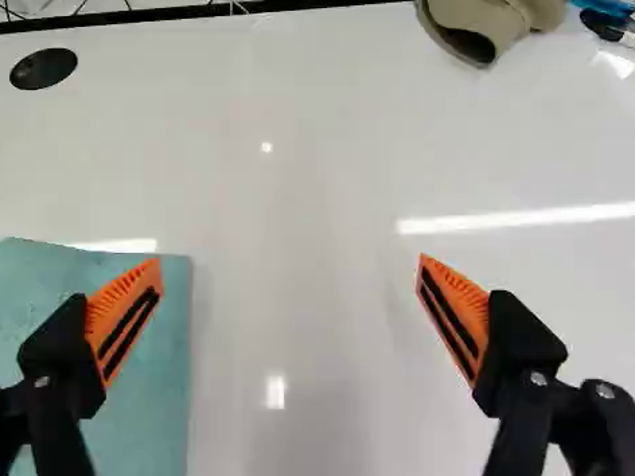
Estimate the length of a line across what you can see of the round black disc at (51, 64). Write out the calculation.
Actual size ≈ 8.7 cm
Edges: (13, 84), (73, 54)
Size in pixels = sqrt((73 - 13)^2 + (84 - 54)^2) = 67 px
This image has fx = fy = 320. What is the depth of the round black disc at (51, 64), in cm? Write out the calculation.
Distance from the camera = focal length * actual size / size in pixels = 320 * 8.7 / 67 = 41.6 cm
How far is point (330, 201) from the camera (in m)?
0.318
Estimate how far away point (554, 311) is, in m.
0.257
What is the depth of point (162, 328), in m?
0.248
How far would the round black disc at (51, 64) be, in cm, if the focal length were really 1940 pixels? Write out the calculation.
Distance from the camera = focal length * actual size / size in pixels = 1940 * 8.7 / 67 = 251.9 cm
